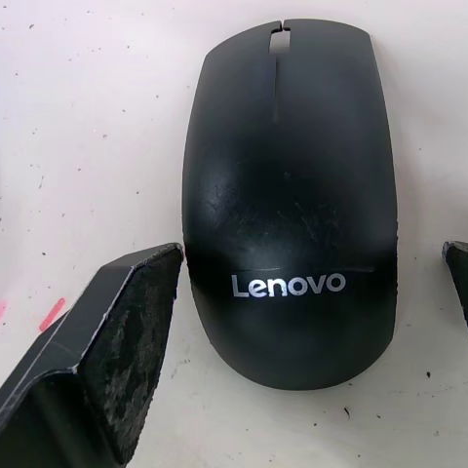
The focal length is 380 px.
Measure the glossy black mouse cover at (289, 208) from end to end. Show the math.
True size: about 10.4 cm
Endpoints: (289, 20), (289, 388)
Size in the image = 388 - 20 = 368 px
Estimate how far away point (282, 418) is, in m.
0.102
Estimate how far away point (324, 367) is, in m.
0.091
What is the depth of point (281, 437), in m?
0.101
